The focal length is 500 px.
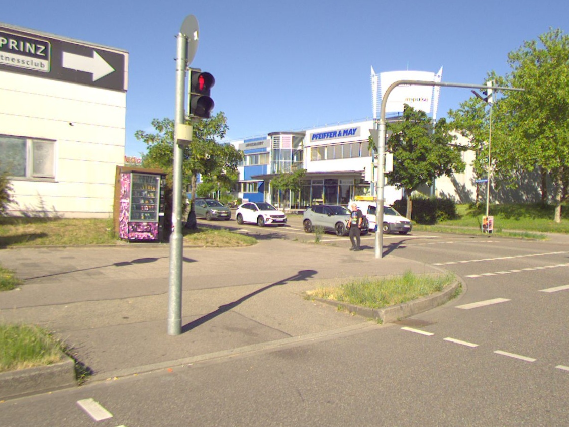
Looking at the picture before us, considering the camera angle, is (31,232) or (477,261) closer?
(31,232)

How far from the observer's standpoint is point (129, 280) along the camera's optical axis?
29.8 ft

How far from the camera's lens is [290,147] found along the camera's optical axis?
67.7m

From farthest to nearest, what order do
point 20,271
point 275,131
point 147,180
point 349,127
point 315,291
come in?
point 275,131 → point 349,127 → point 147,180 → point 20,271 → point 315,291

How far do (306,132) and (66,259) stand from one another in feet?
181

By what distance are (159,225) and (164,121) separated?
4799mm

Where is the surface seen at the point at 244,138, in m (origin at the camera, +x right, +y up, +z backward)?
(-6.09, 11.03, -76.69)

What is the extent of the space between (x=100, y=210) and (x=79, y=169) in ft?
5.03

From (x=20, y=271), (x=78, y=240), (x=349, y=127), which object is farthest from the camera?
(x=349, y=127)

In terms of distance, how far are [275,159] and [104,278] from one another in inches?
2237

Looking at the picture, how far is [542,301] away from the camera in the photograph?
28.0ft

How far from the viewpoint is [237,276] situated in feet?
32.8

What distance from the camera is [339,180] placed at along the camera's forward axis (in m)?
57.8

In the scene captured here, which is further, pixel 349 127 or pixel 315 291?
pixel 349 127

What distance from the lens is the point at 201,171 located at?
61.0 ft

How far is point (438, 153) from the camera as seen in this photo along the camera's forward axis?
39458 millimetres

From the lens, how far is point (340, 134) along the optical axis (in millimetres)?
59339

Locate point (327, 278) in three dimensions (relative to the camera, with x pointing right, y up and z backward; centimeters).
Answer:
(88, -128, -1008)

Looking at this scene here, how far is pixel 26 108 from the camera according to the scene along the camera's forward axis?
1693cm

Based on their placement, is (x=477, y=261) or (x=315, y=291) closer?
(x=315, y=291)

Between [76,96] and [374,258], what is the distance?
1158cm

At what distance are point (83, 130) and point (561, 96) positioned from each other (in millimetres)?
30955

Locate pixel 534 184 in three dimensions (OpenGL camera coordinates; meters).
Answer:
(35.46, 3.98, -68.99)
